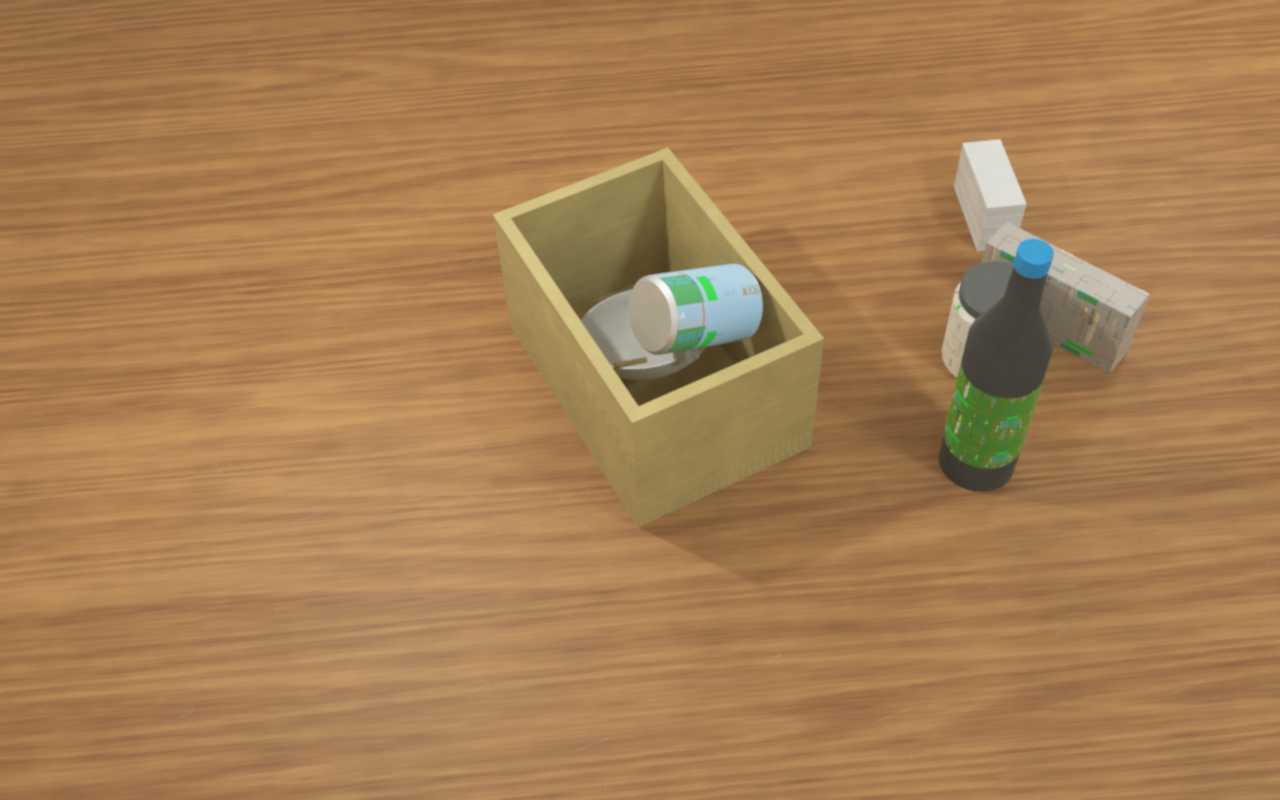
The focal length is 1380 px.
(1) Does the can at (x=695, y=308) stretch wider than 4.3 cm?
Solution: Yes.
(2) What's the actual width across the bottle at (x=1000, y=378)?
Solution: Around 7 cm across.
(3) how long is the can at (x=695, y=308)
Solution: Around 13 cm long.
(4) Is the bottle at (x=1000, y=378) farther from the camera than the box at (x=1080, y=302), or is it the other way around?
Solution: The box is more distant.
